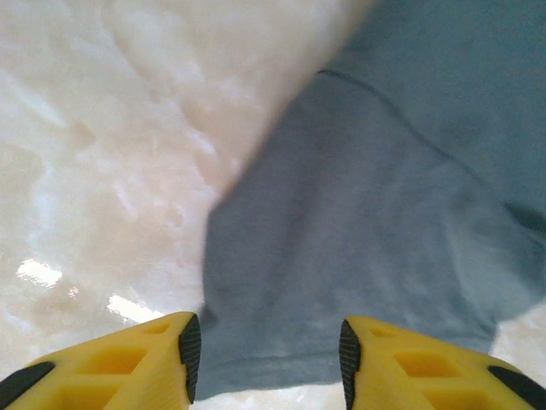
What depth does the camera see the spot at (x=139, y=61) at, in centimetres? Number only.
15.0

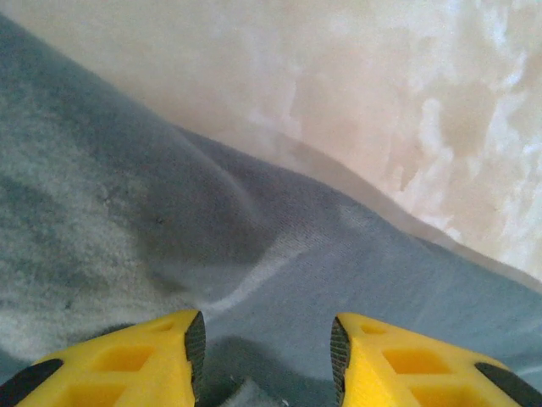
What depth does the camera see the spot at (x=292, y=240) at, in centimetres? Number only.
11.7

